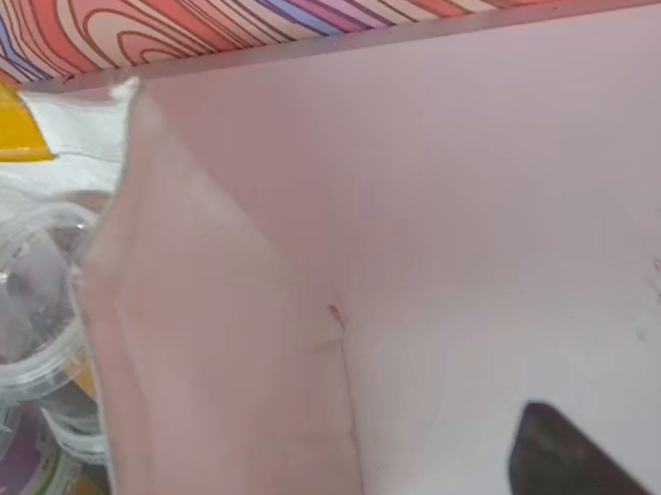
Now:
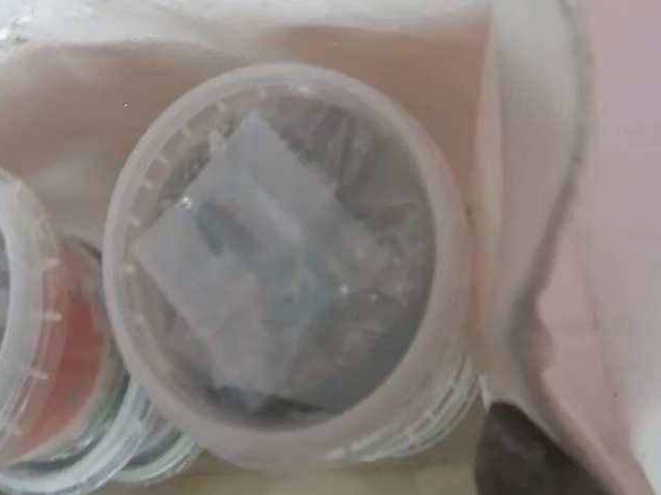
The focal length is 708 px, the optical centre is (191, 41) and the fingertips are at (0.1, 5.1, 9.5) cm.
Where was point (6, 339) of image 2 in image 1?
out of view
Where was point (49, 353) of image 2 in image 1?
out of view
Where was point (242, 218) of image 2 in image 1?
[28, 280]
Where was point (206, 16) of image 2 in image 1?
[45, 194]
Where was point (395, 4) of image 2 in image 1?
[114, 168]
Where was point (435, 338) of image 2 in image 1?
[79, 313]
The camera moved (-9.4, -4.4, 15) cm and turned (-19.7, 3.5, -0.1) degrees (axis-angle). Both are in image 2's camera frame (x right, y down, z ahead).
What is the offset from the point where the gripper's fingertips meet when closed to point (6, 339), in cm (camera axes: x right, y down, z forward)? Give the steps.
In image 1: out of view, so can't triangulate
Depth: about 14.8 cm
Right of the camera: about -3.8 cm
Down from the camera: about 5.8 cm
From the fingertips = (right, down, depth) - fingertips = (-3.8, 5.8, 14.8) - (0.1, 5.1, 9.5) = (-3.9, 0.7, 5.3) cm
If I closed now, would that point be between the fingertips? no
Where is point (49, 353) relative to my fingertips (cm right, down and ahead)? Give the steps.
In image 1: out of view, so can't triangulate
Depth: about 15.0 cm
Right of the camera: about -3.0 cm
Down from the camera: about 6.2 cm
From the fingertips = (right, down, depth) - fingertips = (-3.0, 6.2, 15.0) - (0.1, 5.1, 9.5) = (-3.1, 1.1, 5.5) cm
If I closed now, would that point be between the fingertips? no
